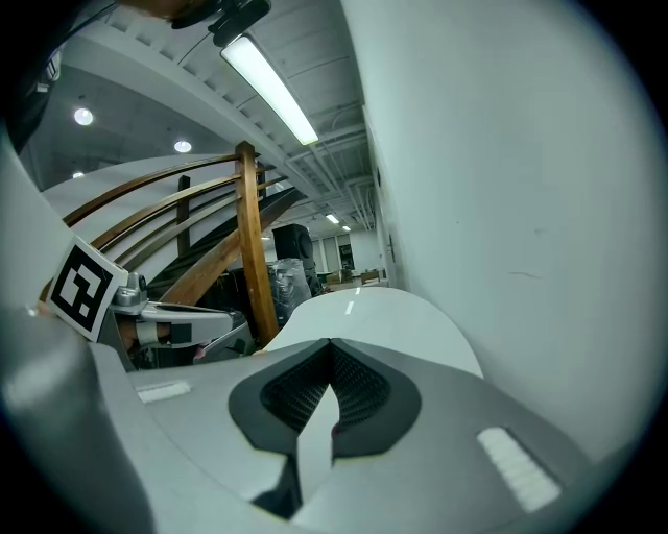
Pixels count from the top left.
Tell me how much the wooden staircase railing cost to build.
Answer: The photo can't show what the railing cost, so I can't tell.
Along the viewing direction, how far away is the spot at pixel (x=394, y=271)? A rough figure will do. Tell me briefly.
Answer: Looks like 2.0 metres.
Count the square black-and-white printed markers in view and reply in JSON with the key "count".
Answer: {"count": 1}
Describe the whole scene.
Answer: A wide fisheye view looks past a grey and black gripper toward a white, rounded surface beside a plain pale wall. On the left are a wooden staircase railing and some equipment, with a black-and-white marker in front. Lights and exposed pipes run along the white ceiling toward the far end of the room.
Length of the straight line joining the spot at pixel (x=333, y=268) and the table seen at (x=386, y=312)? A rough figure will do. Tell me briefly.
Answer: Roughly 3.6 metres in a straight line.
